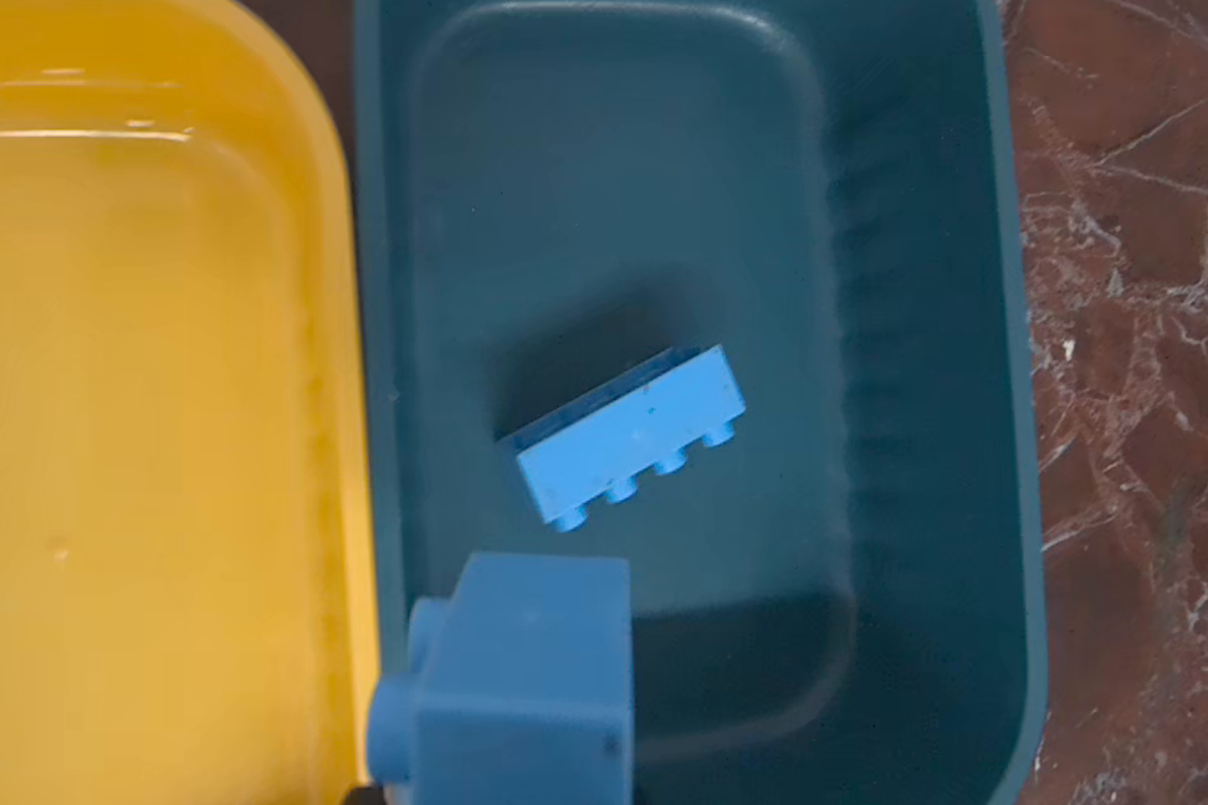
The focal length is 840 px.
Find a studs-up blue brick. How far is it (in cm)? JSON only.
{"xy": [630, 429], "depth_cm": 22.4}
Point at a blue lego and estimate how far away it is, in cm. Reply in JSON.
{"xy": [506, 723], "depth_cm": 7.3}
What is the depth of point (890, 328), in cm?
25.1
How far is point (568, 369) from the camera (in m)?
0.254
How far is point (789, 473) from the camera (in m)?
0.266
